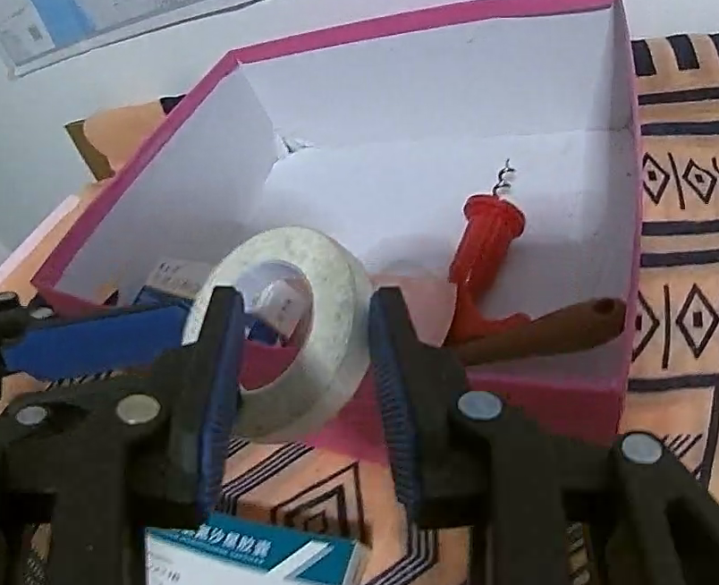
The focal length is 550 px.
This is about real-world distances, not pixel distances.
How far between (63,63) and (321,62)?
414 mm

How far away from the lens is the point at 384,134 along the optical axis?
40.0 cm

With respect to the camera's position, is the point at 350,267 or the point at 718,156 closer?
the point at 350,267

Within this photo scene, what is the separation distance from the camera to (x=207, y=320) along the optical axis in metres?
0.106

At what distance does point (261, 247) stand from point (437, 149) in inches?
10.40

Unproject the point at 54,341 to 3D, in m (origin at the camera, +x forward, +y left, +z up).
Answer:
(0.143, 0.087, -0.018)

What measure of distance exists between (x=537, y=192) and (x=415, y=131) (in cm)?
11.2

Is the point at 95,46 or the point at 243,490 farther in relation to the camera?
the point at 95,46

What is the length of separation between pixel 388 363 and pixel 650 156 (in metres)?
0.285

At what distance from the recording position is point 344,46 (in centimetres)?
34.8

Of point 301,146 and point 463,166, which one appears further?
point 301,146

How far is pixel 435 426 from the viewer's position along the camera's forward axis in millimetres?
84

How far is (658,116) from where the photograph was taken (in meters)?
0.305

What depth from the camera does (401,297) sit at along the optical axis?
119mm

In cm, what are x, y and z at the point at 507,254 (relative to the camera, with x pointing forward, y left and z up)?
(30.3, -8.3, 1.9)

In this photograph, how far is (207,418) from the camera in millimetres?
82

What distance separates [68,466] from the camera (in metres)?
0.068

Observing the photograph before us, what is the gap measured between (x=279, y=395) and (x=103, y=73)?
573 mm

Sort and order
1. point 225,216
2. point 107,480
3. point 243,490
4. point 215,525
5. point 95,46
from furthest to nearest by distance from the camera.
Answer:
point 95,46
point 225,216
point 243,490
point 215,525
point 107,480

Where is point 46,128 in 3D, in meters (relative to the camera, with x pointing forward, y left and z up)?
(0.703, 0.467, 0.228)

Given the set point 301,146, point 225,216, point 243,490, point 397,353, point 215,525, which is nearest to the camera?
point 397,353

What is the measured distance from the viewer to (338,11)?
0.380 metres

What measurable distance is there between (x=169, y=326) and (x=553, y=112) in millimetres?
282
